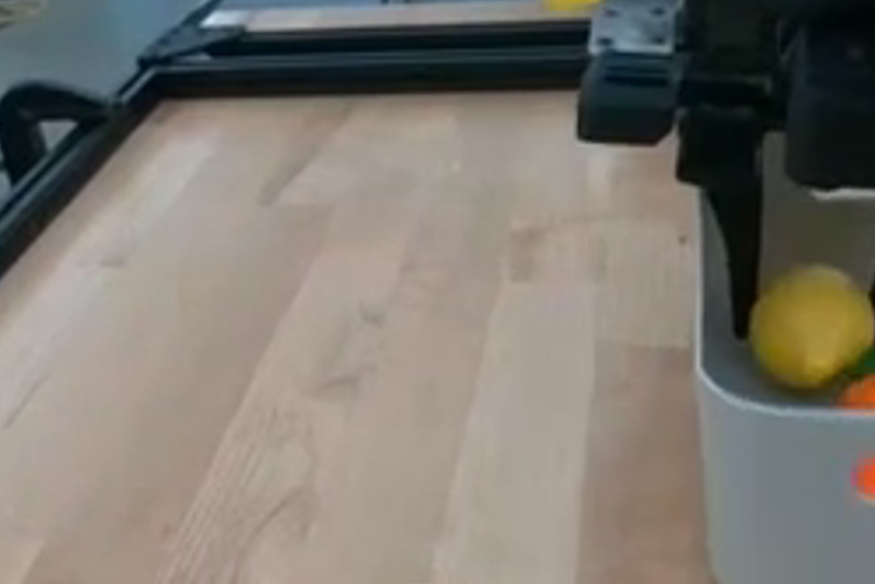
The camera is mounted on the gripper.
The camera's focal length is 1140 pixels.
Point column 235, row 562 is 0 inches above the table.
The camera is 11 inches above the table.
